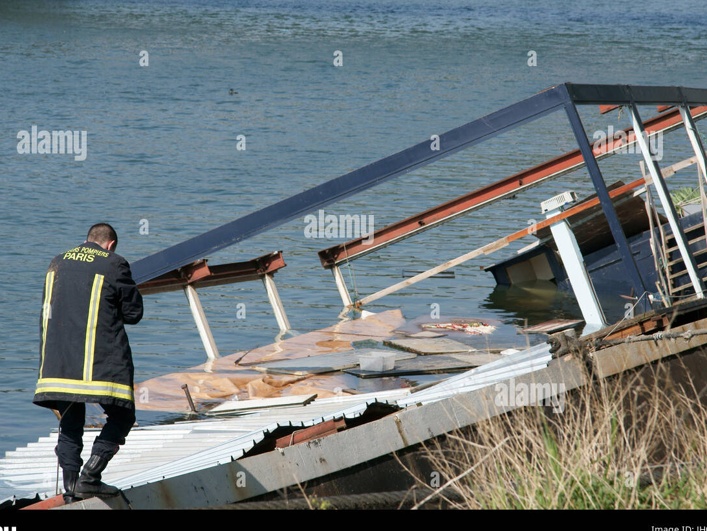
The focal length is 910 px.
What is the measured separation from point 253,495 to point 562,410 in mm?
2452

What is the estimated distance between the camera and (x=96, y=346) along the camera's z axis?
588cm

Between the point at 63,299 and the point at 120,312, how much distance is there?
380mm

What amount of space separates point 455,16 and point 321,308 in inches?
2111

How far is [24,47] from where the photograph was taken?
4314 centimetres

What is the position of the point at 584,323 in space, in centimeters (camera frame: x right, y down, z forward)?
(313, 78, 1239)

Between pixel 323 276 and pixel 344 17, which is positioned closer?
pixel 323 276

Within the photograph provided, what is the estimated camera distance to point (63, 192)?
70.8 feet

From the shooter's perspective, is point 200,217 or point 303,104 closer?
point 200,217

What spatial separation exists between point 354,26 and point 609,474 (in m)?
53.7

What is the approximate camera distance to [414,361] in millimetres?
10538

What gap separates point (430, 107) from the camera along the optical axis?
33.1 meters

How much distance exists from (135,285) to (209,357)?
5809 millimetres

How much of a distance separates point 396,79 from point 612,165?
54.1 ft

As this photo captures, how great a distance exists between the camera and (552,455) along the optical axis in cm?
531

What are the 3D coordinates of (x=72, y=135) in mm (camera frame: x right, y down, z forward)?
(-8512, -3923, 27366)

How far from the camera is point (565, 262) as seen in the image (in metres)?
9.10

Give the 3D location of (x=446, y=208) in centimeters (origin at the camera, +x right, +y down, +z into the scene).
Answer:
(129, -79, 1262)

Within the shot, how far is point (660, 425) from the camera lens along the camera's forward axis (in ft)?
22.0

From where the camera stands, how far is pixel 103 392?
5.86 m
